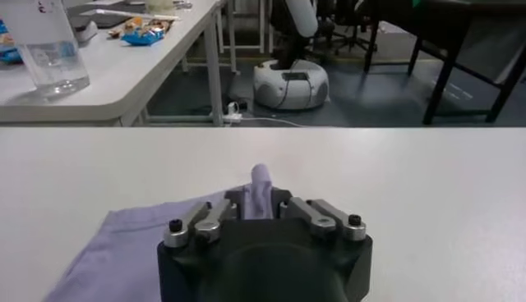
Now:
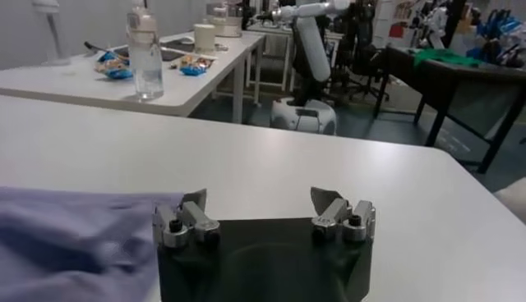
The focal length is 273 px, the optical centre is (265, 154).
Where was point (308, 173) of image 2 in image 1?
[408, 246]
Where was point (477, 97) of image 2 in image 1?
[484, 36]
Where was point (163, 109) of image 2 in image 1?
[90, 111]
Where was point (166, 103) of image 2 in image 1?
[92, 101]
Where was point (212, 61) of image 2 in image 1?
[171, 22]
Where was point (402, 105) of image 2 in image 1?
[392, 55]
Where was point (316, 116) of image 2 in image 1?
[306, 78]
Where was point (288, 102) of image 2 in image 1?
[271, 65]
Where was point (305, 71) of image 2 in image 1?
[286, 28]
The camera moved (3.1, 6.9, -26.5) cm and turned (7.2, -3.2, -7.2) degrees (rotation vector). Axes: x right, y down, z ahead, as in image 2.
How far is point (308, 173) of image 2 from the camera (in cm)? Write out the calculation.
Match in image 1: (408, 246)
Lens distortion: small
With the camera's turn undone = (408, 246) rotated by (-7.2, 3.2, 7.2) degrees = (421, 310)
Shift in y = 310 - 173 = 137 px
Pixels from centre = 310 - 154 = 156 px
Depth = (focal length * move down - pixels from centre * move ahead) / shift = (273 * 6.9 - 156 * (-26.5)) / 137 = (1883.7 - (-4134)) / 137 = 6017.7 / 137 = 43.9 cm
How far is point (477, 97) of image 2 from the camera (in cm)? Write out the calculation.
Match in image 1: (484, 36)
Lens distortion: small
With the camera's turn undone = (484, 36) rotated by (-7.2, 3.2, 7.2) degrees = (512, 99)
Shift in x = 512 - 477 = 35 px
Pixels from centre = 512 - 265 = 247 px
Depth = (focal length * move right - pixels from centre * move ahead) / shift = (273 * 3.1 - 247 * (-26.5)) / 35 = (846.3 - (-6545.5)) / 35 = 7391.8 / 35 = 211.2 cm
